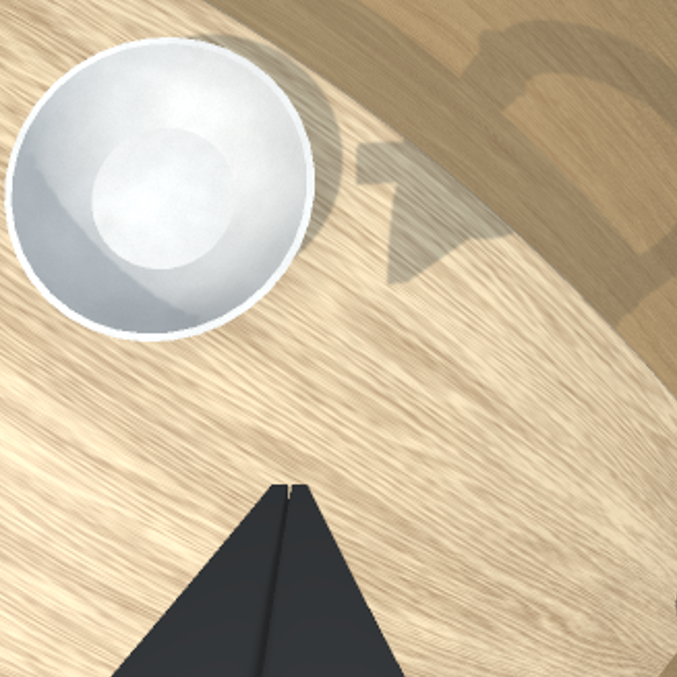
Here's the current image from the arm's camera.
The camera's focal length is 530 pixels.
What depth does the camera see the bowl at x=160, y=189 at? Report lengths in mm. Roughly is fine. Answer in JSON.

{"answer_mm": 216}

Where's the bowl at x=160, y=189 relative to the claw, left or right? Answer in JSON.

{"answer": "left"}

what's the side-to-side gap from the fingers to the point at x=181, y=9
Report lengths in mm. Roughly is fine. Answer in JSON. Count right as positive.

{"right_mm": -62}

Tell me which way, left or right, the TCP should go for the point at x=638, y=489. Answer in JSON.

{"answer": "right"}

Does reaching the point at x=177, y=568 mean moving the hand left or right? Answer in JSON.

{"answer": "left"}

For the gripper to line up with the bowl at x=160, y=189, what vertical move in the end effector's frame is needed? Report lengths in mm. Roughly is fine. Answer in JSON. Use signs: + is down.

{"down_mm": -86}

